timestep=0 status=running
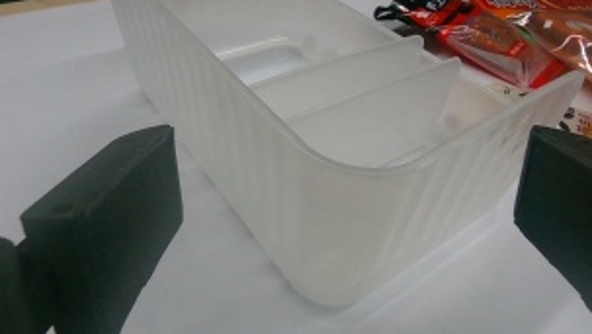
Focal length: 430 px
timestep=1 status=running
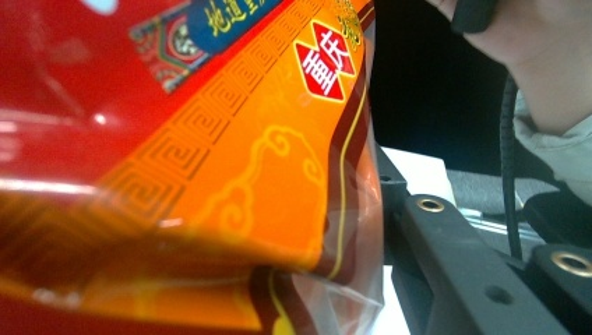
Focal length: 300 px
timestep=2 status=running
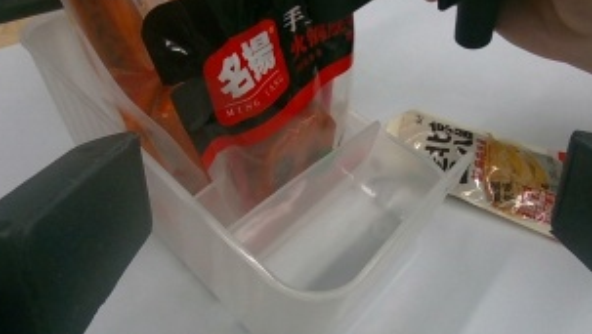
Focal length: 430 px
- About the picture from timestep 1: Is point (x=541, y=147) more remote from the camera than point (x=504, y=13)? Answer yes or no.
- Yes.
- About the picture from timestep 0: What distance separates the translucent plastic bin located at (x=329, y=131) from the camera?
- 19.3 centimeters.
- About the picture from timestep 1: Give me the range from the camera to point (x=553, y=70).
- 20.6 centimeters.
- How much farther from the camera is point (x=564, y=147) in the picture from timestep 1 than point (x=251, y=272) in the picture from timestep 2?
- 6.5 centimeters.
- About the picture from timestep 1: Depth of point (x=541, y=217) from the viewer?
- 34.2 centimeters.
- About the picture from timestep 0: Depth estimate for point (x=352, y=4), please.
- 41.9 centimeters.
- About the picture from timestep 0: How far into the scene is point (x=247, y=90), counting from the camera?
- 13.1 centimeters.
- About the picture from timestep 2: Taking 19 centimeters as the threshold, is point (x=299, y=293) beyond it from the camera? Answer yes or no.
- No.
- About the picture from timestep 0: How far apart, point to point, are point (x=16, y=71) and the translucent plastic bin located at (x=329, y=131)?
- 24.3 centimeters.
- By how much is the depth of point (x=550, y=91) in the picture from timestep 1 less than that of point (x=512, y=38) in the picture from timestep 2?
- 3.9 centimeters.
